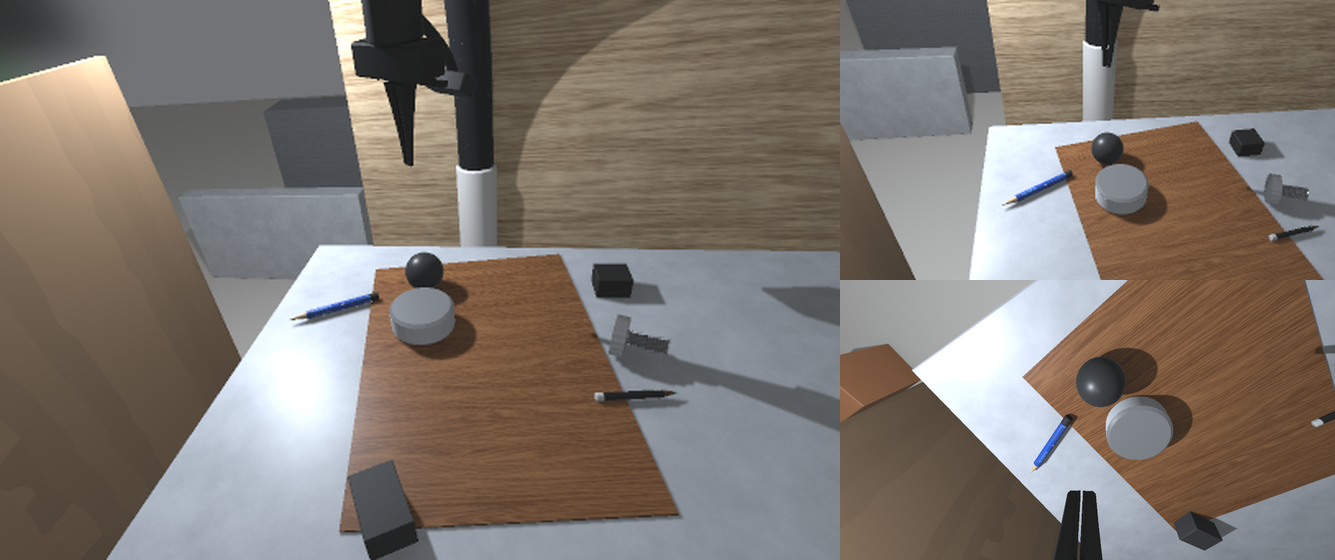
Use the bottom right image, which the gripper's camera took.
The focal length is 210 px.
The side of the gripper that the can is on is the right.
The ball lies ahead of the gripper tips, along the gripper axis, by 13 centimeters.
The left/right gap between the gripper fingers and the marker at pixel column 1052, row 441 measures 5 centimeters left.
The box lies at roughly 36 centimeters from the camera.
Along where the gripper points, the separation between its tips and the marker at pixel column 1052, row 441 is 18 centimeters.
